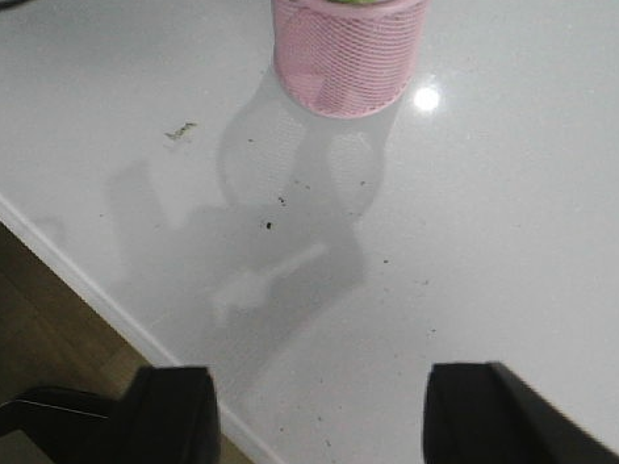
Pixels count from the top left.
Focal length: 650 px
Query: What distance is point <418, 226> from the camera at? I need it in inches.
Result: About 13.8 inches.
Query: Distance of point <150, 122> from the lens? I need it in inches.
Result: About 14.5 inches.
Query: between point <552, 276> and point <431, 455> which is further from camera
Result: Point <552, 276>.
